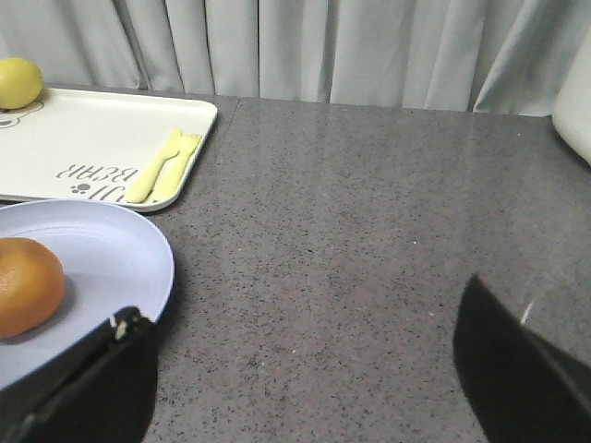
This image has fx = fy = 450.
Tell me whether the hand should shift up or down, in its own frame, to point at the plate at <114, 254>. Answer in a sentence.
To aim directly at the plate at <114, 254>, the end effector must shift, in its own frame, down.
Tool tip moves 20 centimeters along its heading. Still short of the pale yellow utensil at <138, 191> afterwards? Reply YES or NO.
YES.
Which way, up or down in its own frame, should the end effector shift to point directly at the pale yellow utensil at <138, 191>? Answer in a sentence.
In the end effector's frame, the vertical direction toward the pale yellow utensil at <138, 191> is down.
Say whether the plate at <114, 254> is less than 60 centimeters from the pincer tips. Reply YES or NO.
YES.
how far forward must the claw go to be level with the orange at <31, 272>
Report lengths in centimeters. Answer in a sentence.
The fingertips would draw even with the orange at <31, 272> after a forward move of 19.2 centimeters.
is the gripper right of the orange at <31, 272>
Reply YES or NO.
YES.
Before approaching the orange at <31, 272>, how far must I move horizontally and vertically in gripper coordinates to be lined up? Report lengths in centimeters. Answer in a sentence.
To center the orange at <31, 272> on the tool axis, the gripper moves 19.0 centimeters left and 8.5 centimeters down.
